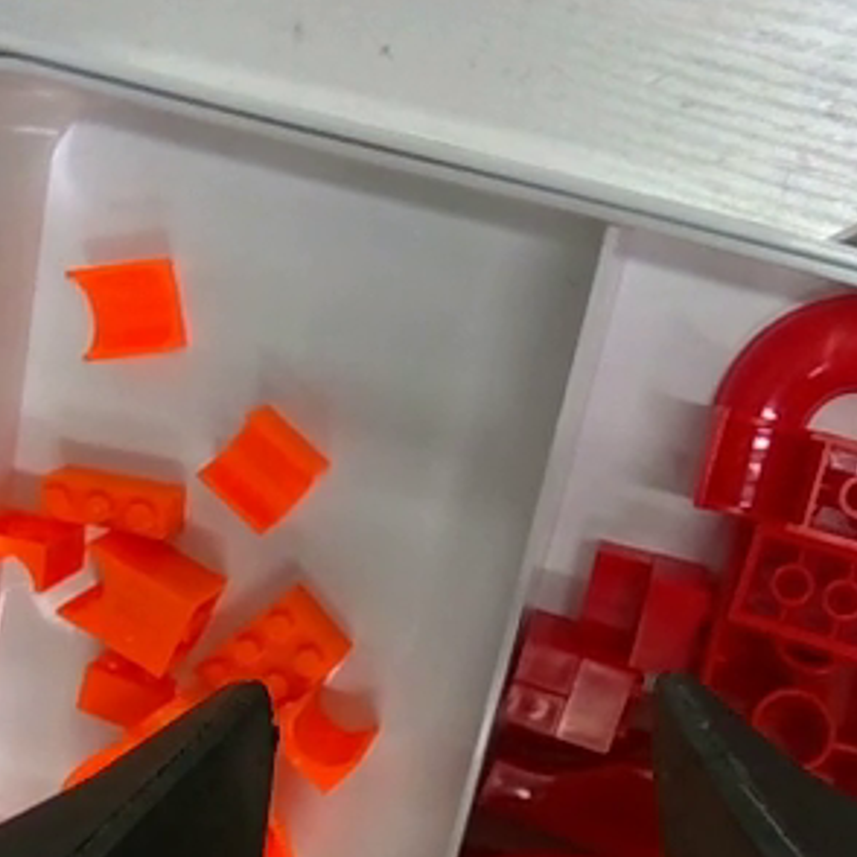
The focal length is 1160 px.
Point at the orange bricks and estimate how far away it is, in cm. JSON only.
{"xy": [158, 610], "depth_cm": 20.2}
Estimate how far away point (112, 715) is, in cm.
21.8
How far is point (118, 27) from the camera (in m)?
0.197
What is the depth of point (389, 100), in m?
0.194
